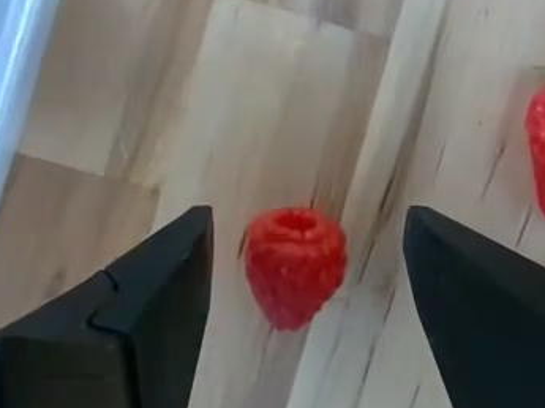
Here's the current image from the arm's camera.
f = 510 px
Determine how far the end effector tips are from the small red raspberry at (293,268). Report lengths in cm.
Roughly 1.0 centimeters.
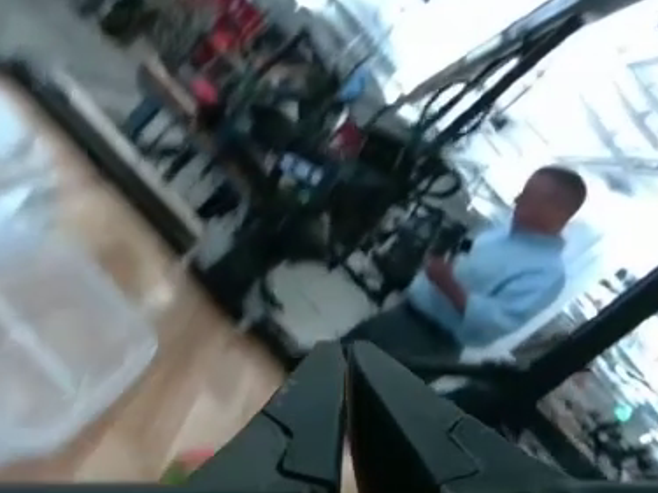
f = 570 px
Determine how far the end effector tips are from the tupperware at (0,346). Report lengths in cm.
Roughly 31.9 centimeters.
